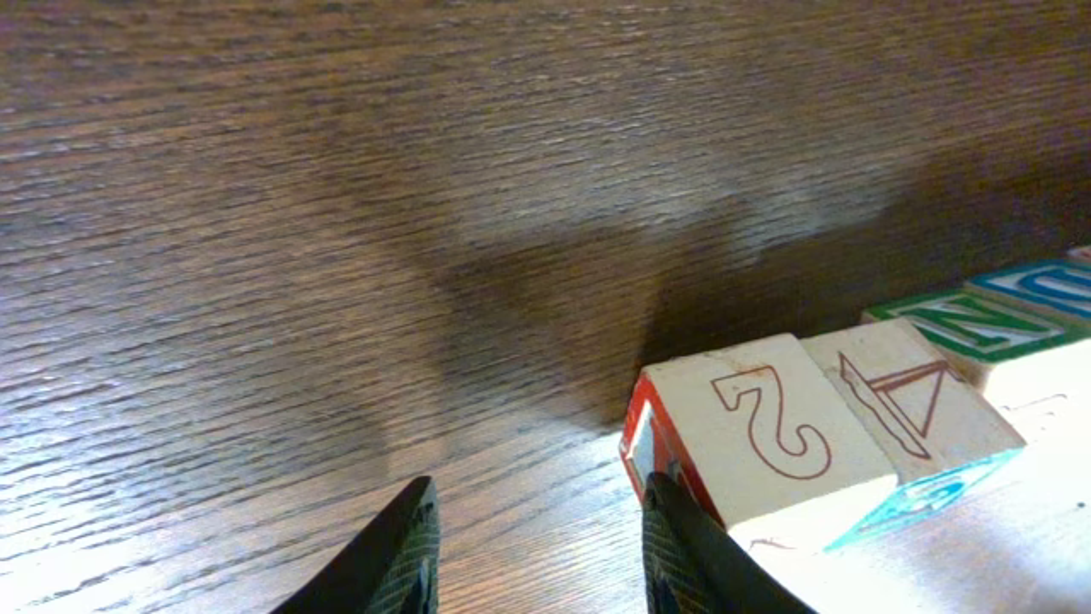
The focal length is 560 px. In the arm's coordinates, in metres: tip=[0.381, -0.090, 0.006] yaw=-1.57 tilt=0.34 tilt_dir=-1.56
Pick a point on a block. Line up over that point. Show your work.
Block: pixel (744, 425)
Going straight down, the gripper lands at: (514, 445)
Error right in the image: about 0.032 m
Error up in the image: about 0.016 m
Image right, in the arm's axes = (cos(yaw), sin(yaw)) = (cos(-1.57), sin(-1.57)) = (0.001, -1.000)
Image up, in the arm's axes = (-sin(yaw), cos(yaw)) = (1.000, 0.001)
Move = error right * image right + error up * image up = 0.032 * (0.001, -1.000) + 0.016 * (1.000, 0.001) = (0.016, -0.032) m
Goal = tip + move = (0.381, -0.090) + (0.016, -0.032) = (0.397, -0.122) m
Distance to move = sqrt(0.016^2 + (-0.032)^2) = 0.036 m
Already lined up (within 0.02 m)? 0.036 >= 0.02, so no
